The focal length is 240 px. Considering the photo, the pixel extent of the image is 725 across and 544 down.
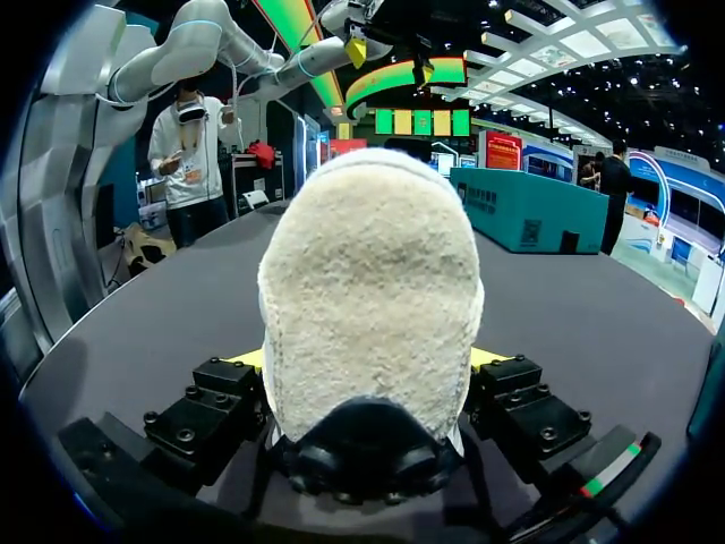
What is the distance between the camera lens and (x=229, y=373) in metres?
0.067

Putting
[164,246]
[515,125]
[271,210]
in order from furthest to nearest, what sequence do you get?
[515,125] → [164,246] → [271,210]

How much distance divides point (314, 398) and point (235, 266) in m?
0.301

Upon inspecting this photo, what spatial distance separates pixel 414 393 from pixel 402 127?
19.576ft

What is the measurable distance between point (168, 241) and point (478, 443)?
2342 mm

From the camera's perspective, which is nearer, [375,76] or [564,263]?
[564,263]

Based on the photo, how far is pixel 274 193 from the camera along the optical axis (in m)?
2.417

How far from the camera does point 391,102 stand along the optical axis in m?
4.958

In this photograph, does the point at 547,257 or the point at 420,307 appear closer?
the point at 420,307

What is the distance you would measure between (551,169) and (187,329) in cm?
725.6

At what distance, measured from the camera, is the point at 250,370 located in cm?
7.4

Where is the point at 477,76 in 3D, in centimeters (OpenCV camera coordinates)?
(280.5, -472.4, 434.3)

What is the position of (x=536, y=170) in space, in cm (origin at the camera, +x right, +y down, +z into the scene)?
(451.2, -241.3, 496.5)

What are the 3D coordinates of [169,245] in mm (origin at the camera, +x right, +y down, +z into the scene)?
(-1726, -131, 1557)

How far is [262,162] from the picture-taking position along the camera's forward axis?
2.006 metres

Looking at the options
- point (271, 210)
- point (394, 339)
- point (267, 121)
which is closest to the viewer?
point (394, 339)

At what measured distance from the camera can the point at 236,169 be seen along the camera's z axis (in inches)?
67.09

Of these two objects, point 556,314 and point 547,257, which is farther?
point 547,257

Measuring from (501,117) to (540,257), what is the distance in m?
7.482

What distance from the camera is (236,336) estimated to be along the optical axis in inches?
6.56

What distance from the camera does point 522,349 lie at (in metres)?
0.150

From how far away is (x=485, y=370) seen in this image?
72mm

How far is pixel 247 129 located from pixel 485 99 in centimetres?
626.8
